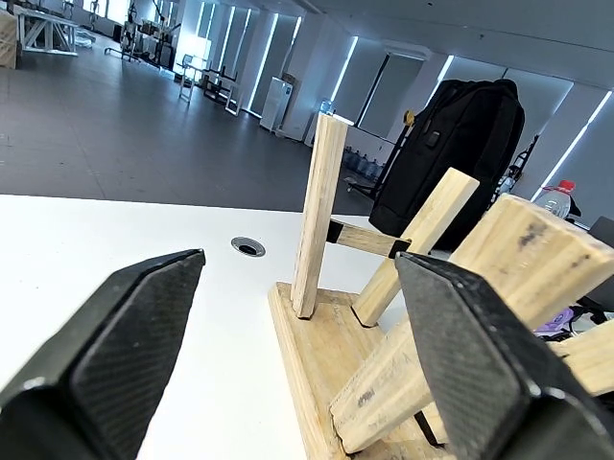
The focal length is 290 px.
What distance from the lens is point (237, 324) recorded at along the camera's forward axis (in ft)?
1.03

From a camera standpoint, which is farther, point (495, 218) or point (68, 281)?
point (68, 281)

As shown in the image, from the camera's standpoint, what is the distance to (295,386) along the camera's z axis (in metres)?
0.26

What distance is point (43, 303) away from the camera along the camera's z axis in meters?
0.25

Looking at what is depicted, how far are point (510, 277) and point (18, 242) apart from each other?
419 mm

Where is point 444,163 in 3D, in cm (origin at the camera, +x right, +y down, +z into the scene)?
(34.2, -20.7, 72.9)

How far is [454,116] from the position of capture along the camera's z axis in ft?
2.29

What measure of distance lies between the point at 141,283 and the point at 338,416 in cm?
21.3

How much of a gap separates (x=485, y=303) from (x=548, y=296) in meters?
0.09

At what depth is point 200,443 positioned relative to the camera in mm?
206

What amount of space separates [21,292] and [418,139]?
32.53 inches

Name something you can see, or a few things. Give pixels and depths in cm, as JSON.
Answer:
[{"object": "black backpack", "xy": [461, 144], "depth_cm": 71.1}]

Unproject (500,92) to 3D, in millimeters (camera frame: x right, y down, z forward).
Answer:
(442, -353, 668)

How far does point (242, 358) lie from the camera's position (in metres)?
0.28

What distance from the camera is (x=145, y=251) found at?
1.183 ft

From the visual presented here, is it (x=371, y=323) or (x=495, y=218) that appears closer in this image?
(x=495, y=218)

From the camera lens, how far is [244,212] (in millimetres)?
584

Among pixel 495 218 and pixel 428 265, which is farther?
pixel 495 218
